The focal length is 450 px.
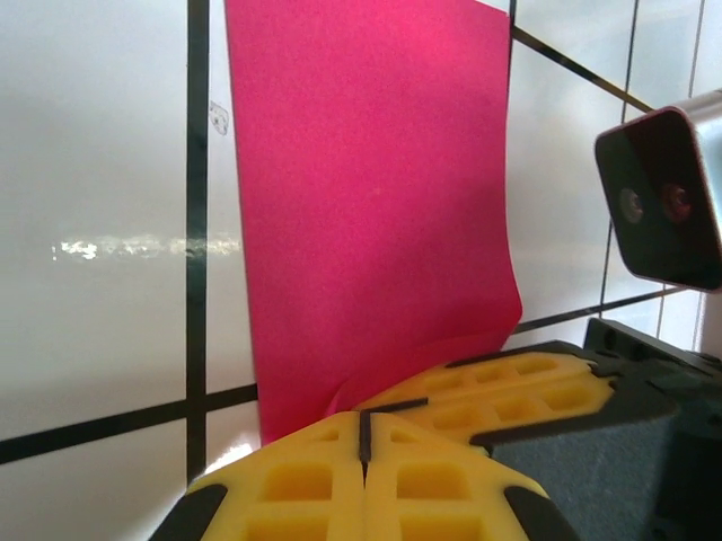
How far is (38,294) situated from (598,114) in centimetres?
20.6

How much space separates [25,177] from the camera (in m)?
0.066

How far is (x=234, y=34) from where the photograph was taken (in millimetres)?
84

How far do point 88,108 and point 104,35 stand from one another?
12mm

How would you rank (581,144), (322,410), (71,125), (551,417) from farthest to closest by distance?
(581,144) > (322,410) > (551,417) > (71,125)

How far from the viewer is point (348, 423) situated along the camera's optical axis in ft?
0.279

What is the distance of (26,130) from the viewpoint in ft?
0.215

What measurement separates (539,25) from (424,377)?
12.5 centimetres

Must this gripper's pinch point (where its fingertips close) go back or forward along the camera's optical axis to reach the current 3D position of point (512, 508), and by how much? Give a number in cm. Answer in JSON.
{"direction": "back", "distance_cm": 3.5}

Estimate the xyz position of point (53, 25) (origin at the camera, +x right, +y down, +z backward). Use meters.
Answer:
(-0.046, -0.037, -0.066)

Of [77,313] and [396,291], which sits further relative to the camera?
[396,291]

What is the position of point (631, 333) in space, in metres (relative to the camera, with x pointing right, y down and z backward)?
(0.082, 0.018, -0.134)

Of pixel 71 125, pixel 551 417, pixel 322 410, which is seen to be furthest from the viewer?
pixel 322 410

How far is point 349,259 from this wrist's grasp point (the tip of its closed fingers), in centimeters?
4.1

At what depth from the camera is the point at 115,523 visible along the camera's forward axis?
0.081 meters

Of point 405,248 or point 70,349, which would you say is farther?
point 405,248

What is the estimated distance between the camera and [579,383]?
0.102 metres

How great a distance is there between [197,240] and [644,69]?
23.5 cm

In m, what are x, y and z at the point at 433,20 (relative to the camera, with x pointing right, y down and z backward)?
(0.020, -0.067, -0.118)

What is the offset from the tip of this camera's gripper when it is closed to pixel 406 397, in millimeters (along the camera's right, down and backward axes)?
(11, -2, -22)

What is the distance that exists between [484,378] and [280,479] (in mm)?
69

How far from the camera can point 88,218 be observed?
0.237 feet

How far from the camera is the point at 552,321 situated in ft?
0.608

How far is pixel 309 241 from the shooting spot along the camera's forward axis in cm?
10.1

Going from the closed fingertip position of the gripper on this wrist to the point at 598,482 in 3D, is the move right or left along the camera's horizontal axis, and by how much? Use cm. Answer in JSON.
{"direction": "right", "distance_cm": 4.3}

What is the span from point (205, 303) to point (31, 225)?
3.1 cm

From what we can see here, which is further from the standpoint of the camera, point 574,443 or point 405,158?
point 405,158
